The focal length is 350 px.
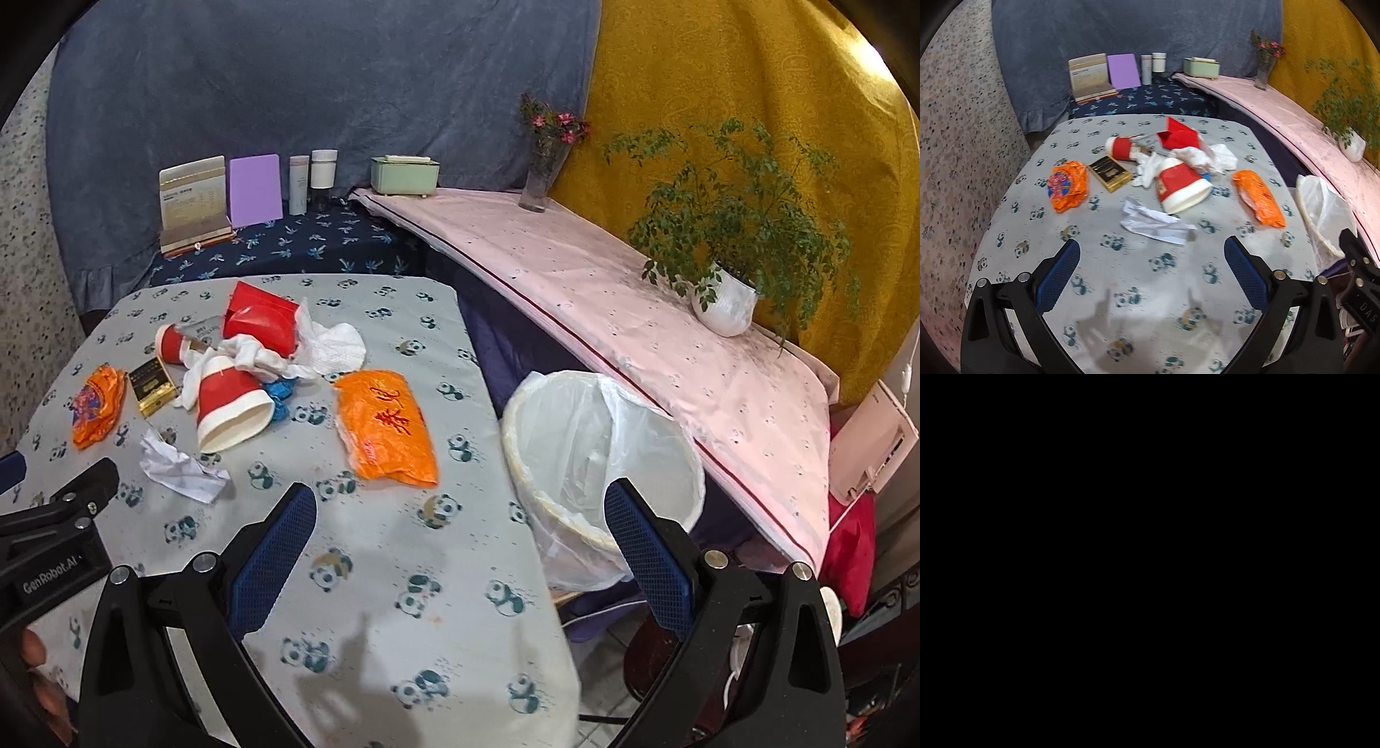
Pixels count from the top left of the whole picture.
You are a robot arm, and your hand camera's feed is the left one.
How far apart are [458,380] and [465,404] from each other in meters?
0.040

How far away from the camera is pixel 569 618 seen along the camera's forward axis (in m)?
0.787

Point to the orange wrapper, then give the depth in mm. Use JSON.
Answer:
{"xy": [385, 433], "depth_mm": 300}

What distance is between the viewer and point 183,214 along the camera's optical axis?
67.6cm

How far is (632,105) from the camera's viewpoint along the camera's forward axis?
741 millimetres

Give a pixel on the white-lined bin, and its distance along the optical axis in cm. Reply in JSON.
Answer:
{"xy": [597, 460], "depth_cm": 48.1}

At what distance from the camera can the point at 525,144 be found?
110.0cm

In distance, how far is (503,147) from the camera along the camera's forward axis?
1086 millimetres

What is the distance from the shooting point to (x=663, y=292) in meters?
0.737

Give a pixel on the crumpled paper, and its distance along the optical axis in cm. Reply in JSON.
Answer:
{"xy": [177, 470], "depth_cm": 22.4}

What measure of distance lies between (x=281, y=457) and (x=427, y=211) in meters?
0.743

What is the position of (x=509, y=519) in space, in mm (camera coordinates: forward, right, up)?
(287, 40, -113)

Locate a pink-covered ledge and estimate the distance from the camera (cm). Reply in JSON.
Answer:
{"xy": [633, 299], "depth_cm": 64.7}

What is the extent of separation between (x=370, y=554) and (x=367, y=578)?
0.019 meters

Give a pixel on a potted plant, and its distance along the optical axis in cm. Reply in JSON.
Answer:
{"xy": [724, 243], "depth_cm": 59.3}

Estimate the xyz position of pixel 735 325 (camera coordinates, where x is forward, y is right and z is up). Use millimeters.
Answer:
(598, 589, 131)

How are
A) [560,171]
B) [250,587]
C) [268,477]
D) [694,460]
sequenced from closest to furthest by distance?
1. [250,587]
2. [268,477]
3. [694,460]
4. [560,171]

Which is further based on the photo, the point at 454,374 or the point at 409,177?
the point at 409,177

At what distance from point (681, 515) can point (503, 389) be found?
60.5cm

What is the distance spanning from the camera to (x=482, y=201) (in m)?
1.072

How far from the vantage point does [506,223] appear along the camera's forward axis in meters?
0.889

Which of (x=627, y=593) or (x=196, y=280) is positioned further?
(x=627, y=593)
